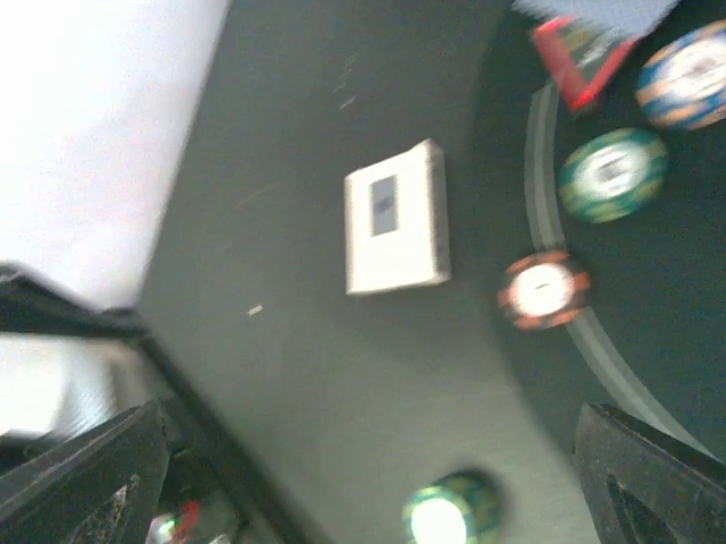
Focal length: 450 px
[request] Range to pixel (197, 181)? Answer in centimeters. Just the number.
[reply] 52.2
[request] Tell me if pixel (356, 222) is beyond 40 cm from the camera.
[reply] Nope.
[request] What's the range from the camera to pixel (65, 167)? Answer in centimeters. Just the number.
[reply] 53.5
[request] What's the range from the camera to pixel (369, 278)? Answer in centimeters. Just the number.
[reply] 30.2
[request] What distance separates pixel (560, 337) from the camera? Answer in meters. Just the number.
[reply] 0.232
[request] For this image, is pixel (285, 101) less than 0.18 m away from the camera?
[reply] Nope.
